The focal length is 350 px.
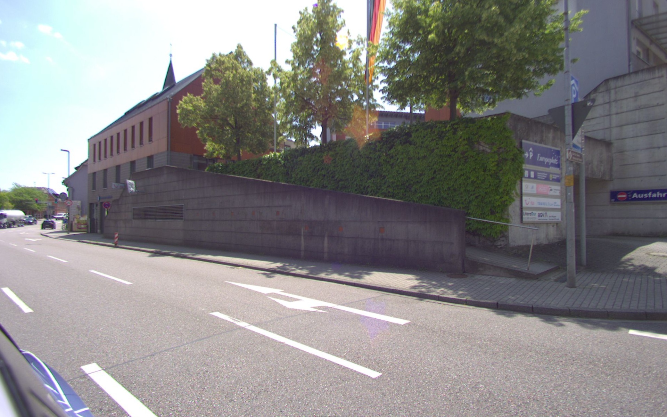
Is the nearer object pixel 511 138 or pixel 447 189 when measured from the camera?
pixel 511 138

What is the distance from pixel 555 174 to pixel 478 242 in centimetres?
352

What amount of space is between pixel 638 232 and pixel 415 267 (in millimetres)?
10209

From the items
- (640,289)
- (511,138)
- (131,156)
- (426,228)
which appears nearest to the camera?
(640,289)

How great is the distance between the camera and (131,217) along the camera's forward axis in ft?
73.0

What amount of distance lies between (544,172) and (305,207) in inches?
294

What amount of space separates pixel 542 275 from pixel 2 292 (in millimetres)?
11401

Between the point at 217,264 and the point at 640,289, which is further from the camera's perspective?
the point at 217,264

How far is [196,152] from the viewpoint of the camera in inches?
1003

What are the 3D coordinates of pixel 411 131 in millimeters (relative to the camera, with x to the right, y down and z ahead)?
(2731, -2396, 11342)

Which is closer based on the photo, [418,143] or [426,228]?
[426,228]

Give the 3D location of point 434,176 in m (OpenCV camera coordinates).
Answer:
(3.35, -0.95, 10.96)

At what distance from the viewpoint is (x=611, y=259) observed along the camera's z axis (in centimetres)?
900

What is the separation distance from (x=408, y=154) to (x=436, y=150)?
39.4 inches

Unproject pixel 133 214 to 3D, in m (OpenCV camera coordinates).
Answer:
(-12.36, 0.46, 22.05)

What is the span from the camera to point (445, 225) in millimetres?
8451

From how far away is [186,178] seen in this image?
17380 mm

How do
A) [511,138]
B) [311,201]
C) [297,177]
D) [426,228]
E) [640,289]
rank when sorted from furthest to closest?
[297,177], [311,201], [511,138], [426,228], [640,289]

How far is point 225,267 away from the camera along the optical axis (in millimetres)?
11336

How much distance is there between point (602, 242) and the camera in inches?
427

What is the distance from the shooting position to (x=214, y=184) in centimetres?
1561

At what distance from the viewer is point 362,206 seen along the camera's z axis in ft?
33.2

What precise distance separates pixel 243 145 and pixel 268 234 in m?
7.68
